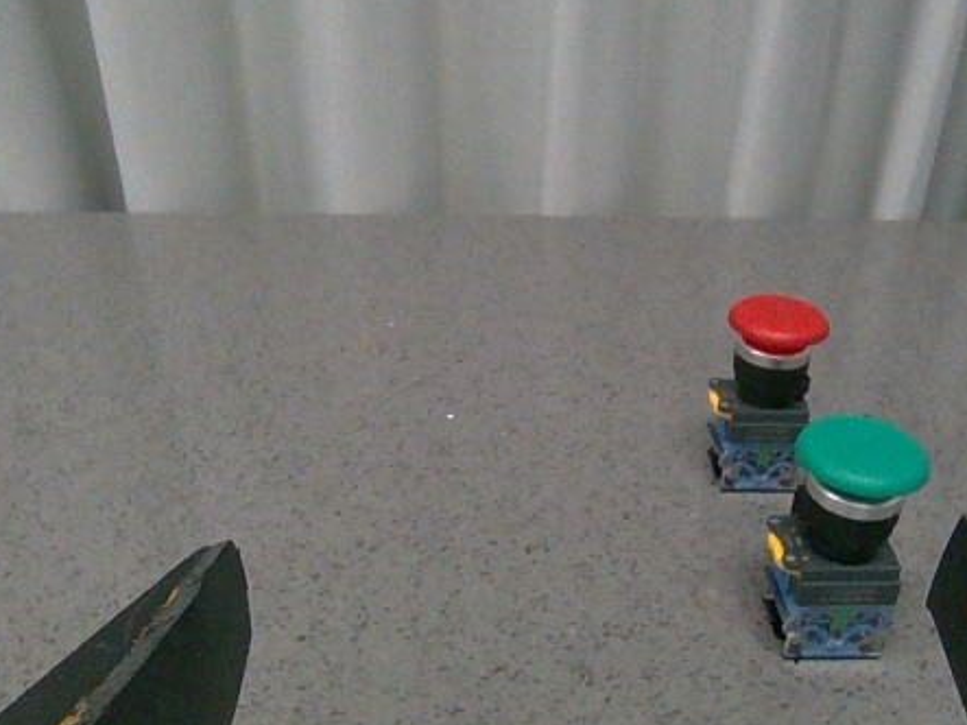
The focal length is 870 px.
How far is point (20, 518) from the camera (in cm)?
35.3
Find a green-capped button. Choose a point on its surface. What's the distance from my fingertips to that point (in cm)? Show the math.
Where the fingertips would meet: pixel (573, 559), depth ≈ 10.2 cm
Green-capped button: pixel (863, 459), depth ≈ 25.9 cm
Ahead = object depth − fingertip depth = 25.9 − 10.2 = 15.7 cm
Right of the fingertips ≈ 10.0 cm
Down from the fingertips ≈ 0.4 cm
Straight-line distance = √(ahead² + right² + down²) = √(15.7² + 10.0² + 0.4²) = 18.6 cm
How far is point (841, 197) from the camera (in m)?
0.69
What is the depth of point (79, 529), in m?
0.35
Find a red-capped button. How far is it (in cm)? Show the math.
Pixel: (776, 324)
Edges: (730, 325), (828, 325)
Size in pixels = 828 − 730 = 98 px
Real size ≈ 3.7 cm
Depth = focal length × real size ÷ size in pixels = 870 × 3.7 ÷ 98 = 32.8 cm
